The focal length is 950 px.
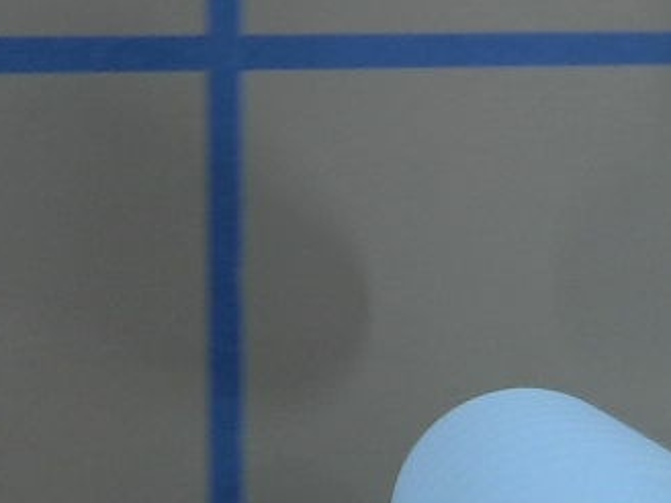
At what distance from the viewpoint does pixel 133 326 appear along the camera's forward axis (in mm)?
273

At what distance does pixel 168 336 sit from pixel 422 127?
0.314ft

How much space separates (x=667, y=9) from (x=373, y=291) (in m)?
0.12

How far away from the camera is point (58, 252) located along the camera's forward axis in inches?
10.54

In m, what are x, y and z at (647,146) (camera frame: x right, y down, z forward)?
(0.096, -0.032, 0.291)

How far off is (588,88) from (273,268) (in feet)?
0.36

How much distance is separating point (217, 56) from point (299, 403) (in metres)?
0.10

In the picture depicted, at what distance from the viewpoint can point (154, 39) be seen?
26.4 cm

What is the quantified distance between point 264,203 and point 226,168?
15mm

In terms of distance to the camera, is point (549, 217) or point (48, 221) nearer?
point (48, 221)

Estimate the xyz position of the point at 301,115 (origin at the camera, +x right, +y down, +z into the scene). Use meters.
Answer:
(-0.010, -0.039, 0.273)

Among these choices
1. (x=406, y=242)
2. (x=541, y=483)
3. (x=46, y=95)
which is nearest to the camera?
(x=541, y=483)

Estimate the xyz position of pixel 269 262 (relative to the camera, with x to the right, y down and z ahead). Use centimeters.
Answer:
(-1.9, 0.3, 27.7)

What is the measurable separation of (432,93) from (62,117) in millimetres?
107

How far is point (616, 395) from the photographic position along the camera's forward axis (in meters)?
0.30

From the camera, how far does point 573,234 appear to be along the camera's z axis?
0.29 metres

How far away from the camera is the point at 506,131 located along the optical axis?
283 mm

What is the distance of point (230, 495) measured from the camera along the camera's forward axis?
0.28 meters

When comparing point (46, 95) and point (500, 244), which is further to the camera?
point (500, 244)

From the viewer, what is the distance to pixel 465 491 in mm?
178

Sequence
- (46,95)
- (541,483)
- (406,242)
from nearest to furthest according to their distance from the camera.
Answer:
1. (541,483)
2. (46,95)
3. (406,242)

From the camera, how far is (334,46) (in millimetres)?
272

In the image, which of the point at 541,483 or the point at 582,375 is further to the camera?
the point at 582,375
